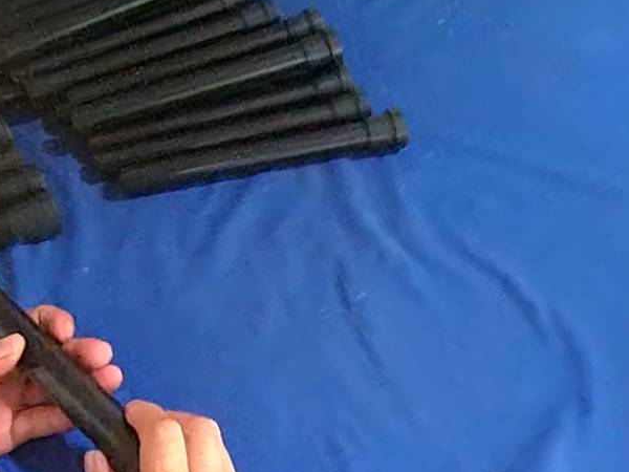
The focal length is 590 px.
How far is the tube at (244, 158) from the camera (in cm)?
51.9
